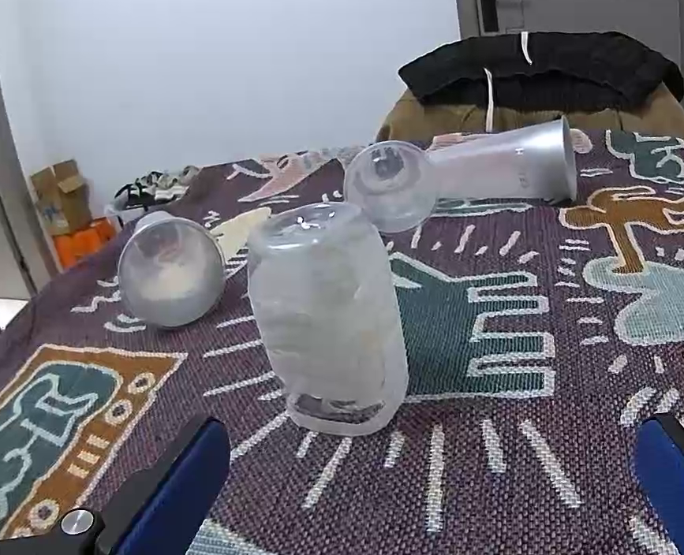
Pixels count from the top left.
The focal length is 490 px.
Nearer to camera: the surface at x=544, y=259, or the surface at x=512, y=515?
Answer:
surface at x=512, y=515
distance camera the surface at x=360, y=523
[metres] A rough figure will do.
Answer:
0.19
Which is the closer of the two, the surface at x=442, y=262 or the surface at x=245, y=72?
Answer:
surface at x=442, y=262
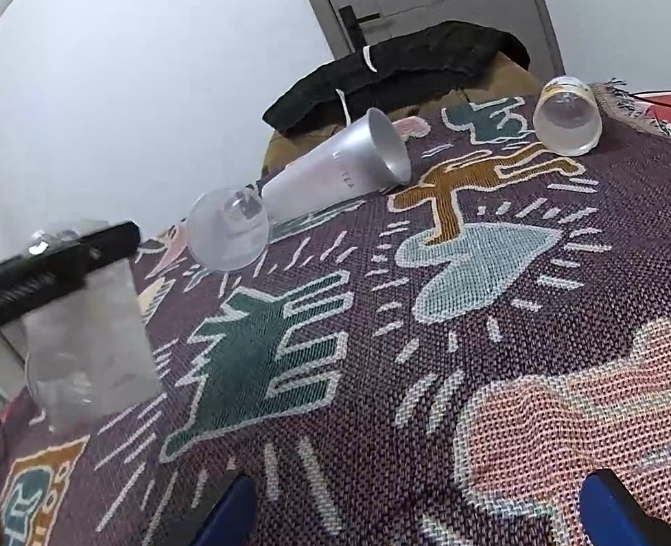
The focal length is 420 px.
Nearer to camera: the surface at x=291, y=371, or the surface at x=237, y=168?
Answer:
surface at x=291, y=371
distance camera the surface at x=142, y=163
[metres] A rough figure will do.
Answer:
1.88
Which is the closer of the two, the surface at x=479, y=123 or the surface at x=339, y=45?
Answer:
surface at x=479, y=123
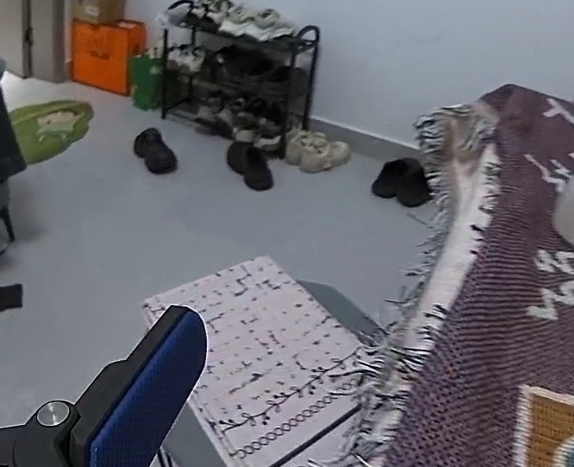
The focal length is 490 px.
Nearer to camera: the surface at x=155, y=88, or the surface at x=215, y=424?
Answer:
surface at x=215, y=424
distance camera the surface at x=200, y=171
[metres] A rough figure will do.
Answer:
1.78
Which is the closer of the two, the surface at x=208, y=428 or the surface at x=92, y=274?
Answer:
surface at x=208, y=428
